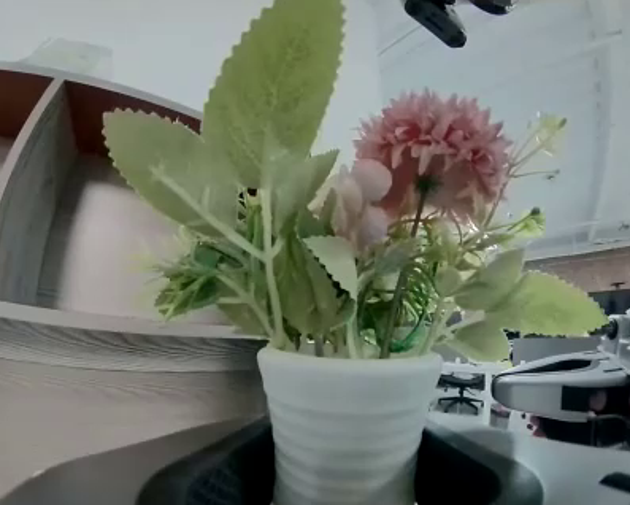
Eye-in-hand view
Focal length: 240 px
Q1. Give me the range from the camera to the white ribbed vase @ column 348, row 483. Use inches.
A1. 1.9

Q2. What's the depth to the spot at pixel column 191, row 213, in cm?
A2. 7.8

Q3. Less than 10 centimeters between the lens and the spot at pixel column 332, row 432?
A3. yes

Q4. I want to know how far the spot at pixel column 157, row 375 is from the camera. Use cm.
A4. 27.7

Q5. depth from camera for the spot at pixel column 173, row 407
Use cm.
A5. 27.5

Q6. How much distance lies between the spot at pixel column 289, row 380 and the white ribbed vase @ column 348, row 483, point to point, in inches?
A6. 1.5

